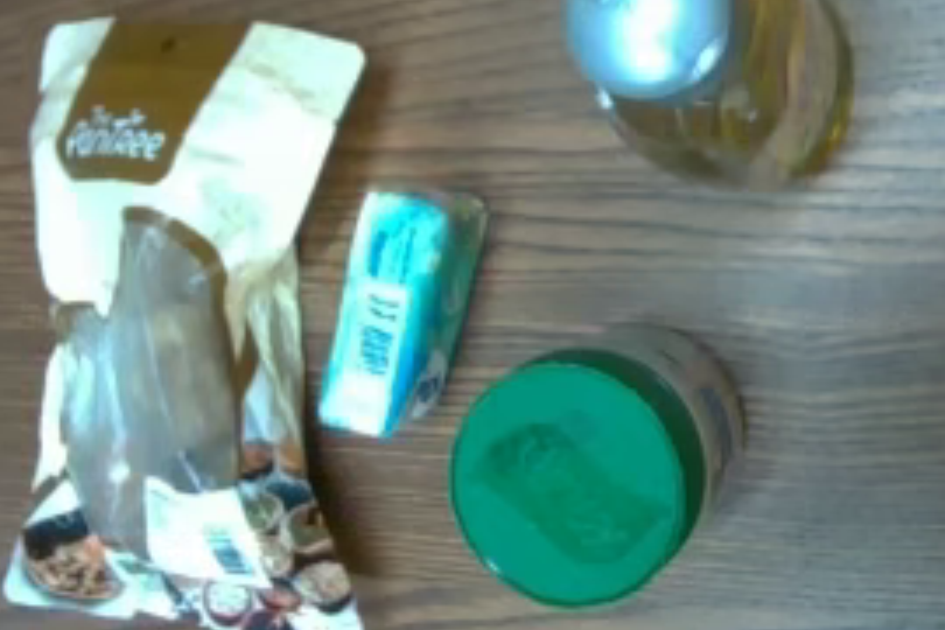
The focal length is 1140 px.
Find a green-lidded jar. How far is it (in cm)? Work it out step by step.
Pixel: (600, 439)
Edges: (512, 375), (680, 544)
Span in the image = sqrt((680 - 512)^2 + (544 - 375)^2) = 238 px
Real span ≈ 6.1 cm
Depth = focal length * real span / span in the image = 1140 * 6.1 / 238 = 29.2 cm
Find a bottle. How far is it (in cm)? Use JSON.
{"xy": [701, 29], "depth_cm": 19.9}
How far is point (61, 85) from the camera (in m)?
0.417
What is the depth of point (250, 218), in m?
0.370
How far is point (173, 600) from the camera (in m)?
0.403
